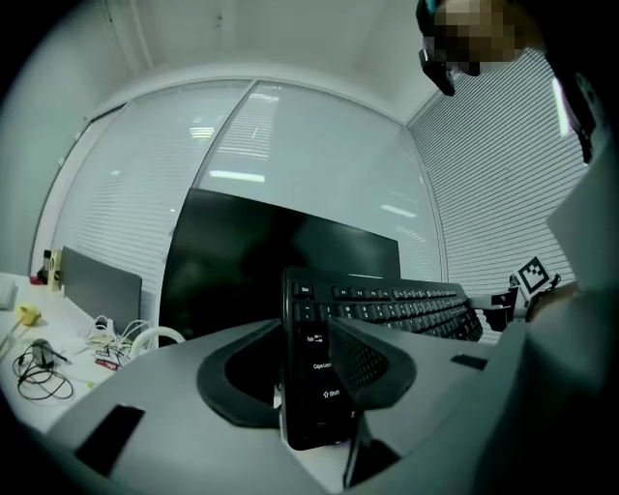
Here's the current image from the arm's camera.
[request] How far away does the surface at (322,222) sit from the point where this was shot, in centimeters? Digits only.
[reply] 34.5
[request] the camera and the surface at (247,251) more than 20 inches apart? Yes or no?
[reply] No
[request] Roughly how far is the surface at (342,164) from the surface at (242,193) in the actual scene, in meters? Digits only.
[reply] 0.476
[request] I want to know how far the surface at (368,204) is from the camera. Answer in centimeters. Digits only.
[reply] 61.3
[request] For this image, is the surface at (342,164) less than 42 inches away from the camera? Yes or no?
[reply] Yes
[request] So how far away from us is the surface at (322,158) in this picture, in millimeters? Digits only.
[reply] 616
